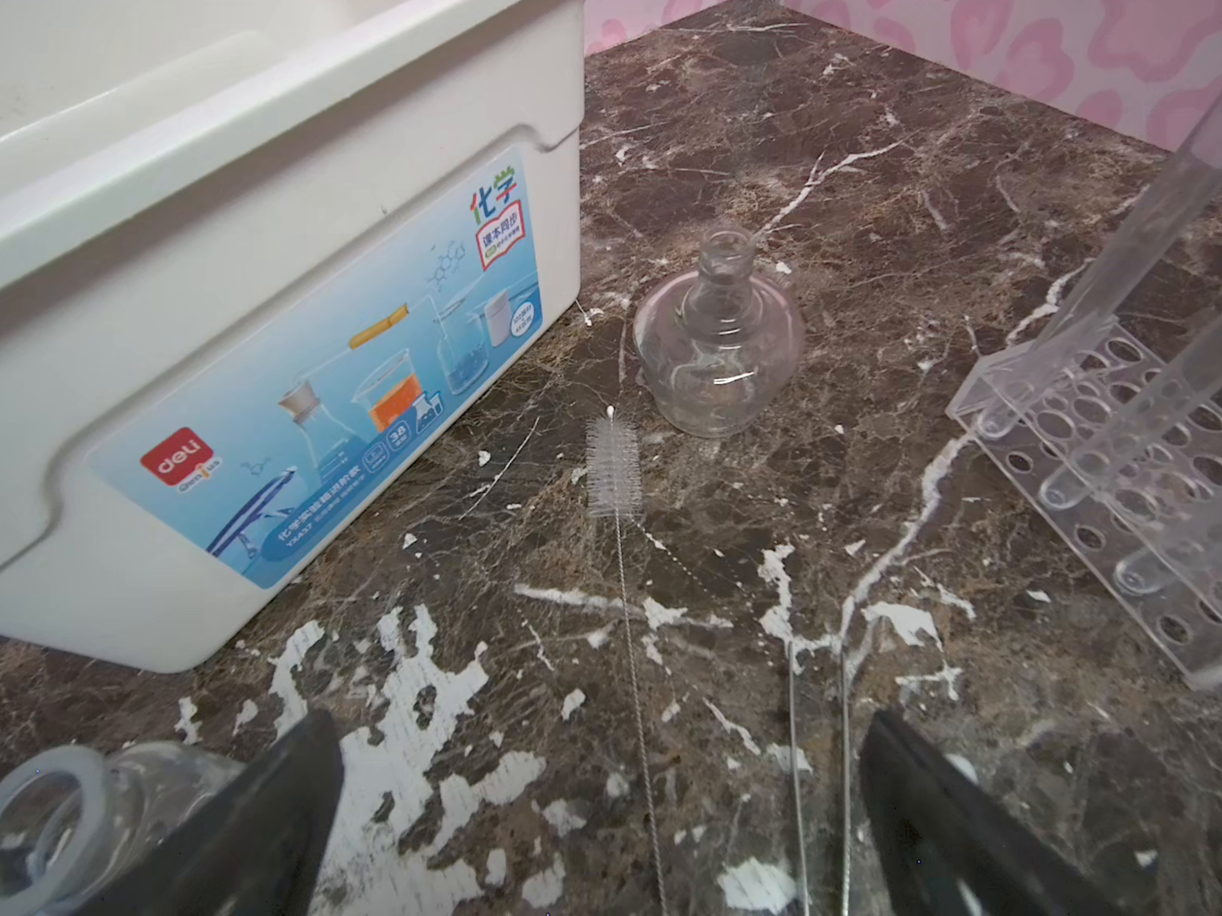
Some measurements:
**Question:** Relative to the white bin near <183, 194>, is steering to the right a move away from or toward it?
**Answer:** away from

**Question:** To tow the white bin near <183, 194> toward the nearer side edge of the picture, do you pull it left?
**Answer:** yes

